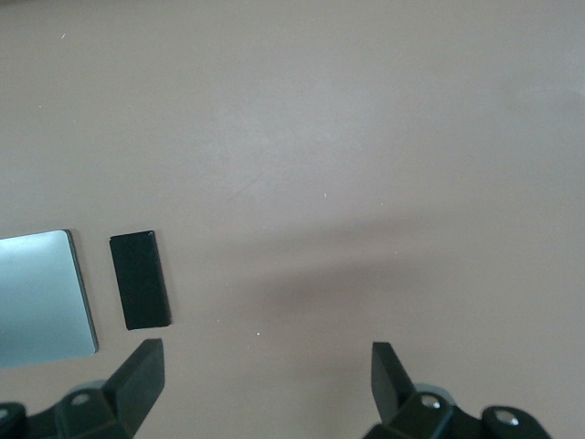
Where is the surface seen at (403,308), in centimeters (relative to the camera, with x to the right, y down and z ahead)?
(17.6, 14.2, 57.3)

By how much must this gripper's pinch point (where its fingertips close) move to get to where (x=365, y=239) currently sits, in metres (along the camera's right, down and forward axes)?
(0.122, -0.031, 0.397)

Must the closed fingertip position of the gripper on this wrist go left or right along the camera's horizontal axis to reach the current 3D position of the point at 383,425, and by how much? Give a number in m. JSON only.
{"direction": "right", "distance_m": 0.034}

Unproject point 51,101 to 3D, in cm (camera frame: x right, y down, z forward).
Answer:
(-38.0, -18.6, 54.7)

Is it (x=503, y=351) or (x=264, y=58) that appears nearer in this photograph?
(x=264, y=58)

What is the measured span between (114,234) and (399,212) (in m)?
0.458

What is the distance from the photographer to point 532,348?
0.577 meters

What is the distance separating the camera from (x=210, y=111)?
21.40 inches

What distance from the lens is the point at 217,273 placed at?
57.3cm

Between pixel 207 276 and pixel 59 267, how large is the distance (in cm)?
24.2

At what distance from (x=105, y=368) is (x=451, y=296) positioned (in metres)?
0.590

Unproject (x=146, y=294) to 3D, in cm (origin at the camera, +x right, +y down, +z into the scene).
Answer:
(-24.2, 11.9, 57.6)

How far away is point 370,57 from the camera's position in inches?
20.86

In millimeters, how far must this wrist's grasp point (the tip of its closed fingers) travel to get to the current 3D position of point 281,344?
445

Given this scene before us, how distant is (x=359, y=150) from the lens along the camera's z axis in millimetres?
546

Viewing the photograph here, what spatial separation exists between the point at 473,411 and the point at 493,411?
0.613 meters

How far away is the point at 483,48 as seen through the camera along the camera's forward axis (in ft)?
1.724

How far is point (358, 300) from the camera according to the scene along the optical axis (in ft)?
1.879

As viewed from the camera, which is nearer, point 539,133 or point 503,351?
point 539,133

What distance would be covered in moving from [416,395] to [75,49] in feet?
2.136

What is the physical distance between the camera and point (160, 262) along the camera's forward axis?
1.880 feet

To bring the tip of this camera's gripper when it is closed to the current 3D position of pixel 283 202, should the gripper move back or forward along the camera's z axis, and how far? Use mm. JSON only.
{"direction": "forward", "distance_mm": 393}

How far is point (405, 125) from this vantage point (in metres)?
0.540

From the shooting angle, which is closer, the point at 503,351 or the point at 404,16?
the point at 404,16
